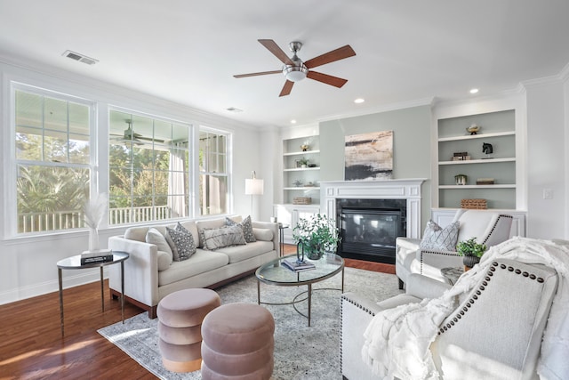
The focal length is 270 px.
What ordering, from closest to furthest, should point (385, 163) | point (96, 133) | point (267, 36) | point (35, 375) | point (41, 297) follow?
1. point (35, 375)
2. point (267, 36)
3. point (41, 297)
4. point (96, 133)
5. point (385, 163)

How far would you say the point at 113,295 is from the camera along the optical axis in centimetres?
306

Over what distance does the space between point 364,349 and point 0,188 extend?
3.95 meters

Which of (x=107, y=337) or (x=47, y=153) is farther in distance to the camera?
(x=47, y=153)

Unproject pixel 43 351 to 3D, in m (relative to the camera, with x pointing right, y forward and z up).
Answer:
(-1.83, 2.08, -1.23)

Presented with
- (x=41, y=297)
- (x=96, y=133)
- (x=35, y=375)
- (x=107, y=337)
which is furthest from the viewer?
(x=96, y=133)

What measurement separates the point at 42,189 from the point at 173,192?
1.79 m

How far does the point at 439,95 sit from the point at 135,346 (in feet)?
16.5

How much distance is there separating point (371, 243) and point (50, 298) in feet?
15.2

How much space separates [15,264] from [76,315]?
3.73 ft

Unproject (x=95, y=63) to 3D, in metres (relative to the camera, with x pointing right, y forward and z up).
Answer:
(-2.20, 3.19, 1.47)

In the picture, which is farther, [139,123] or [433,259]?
[139,123]

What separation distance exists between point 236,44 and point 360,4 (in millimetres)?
1256

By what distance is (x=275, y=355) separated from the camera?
2.03 meters

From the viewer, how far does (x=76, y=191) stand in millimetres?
3676

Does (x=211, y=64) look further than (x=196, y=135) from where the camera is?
No

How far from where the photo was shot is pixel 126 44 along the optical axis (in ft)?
9.06

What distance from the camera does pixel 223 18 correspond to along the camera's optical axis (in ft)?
7.80

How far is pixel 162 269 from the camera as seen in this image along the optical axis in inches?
107

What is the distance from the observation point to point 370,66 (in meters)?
3.29

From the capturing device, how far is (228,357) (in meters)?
1.56

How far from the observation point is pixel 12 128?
3102 mm

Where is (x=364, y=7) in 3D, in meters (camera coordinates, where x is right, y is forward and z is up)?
(0.66, 2.23, 1.48)
